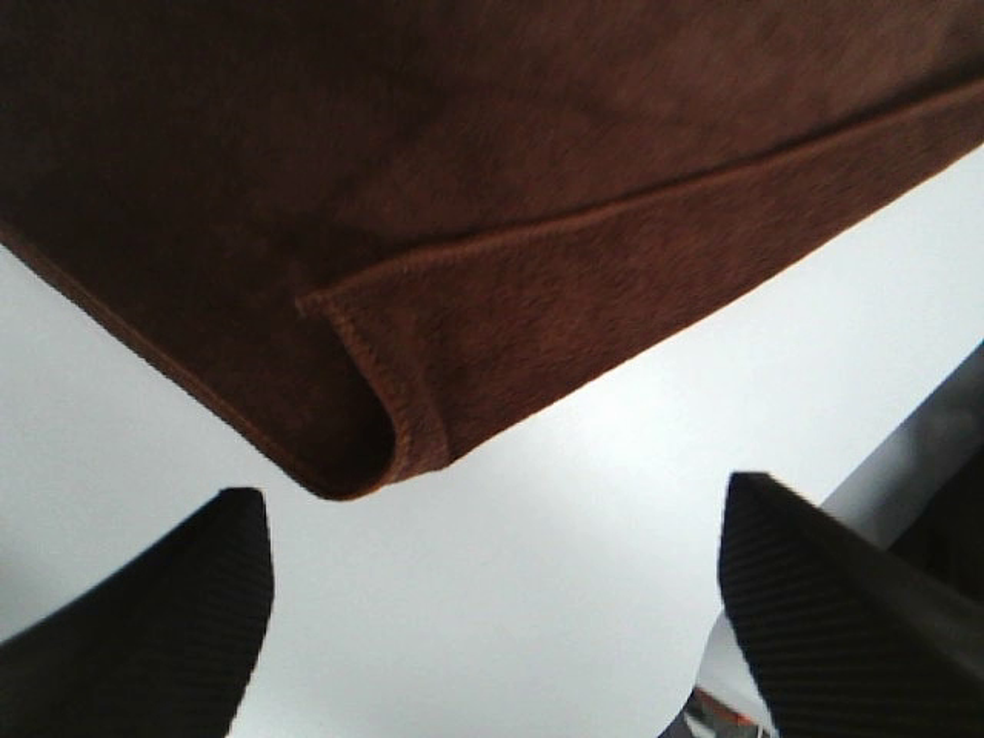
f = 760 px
The along-axis distance from the fingertips to the dark reddish-brown towel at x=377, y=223 works out to 10.0 centimetres.
Aligning the TCP with the dark reddish-brown towel requires a shift to the left.
